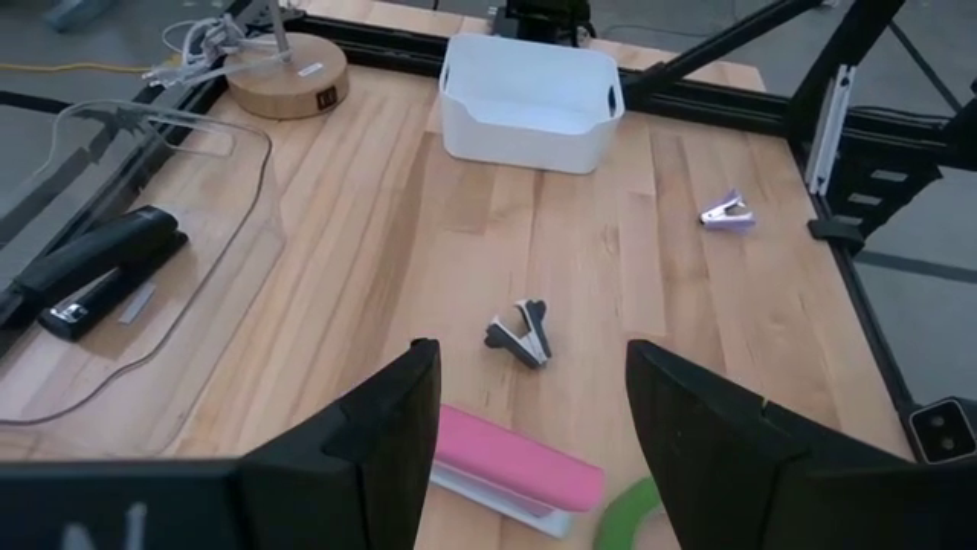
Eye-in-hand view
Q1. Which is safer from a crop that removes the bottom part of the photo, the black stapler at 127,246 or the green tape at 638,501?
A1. The black stapler

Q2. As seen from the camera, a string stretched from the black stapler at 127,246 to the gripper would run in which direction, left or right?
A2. Right

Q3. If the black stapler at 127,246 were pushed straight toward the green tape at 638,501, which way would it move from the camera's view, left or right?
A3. Right

